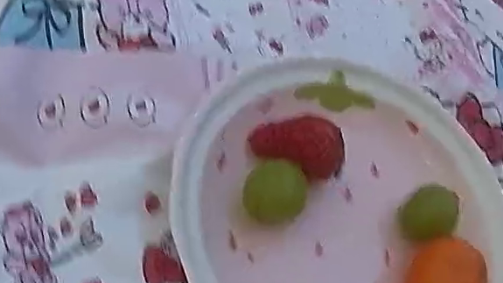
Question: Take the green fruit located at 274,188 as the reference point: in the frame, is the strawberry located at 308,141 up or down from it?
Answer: up

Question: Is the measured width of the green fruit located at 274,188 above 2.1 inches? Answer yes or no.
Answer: no

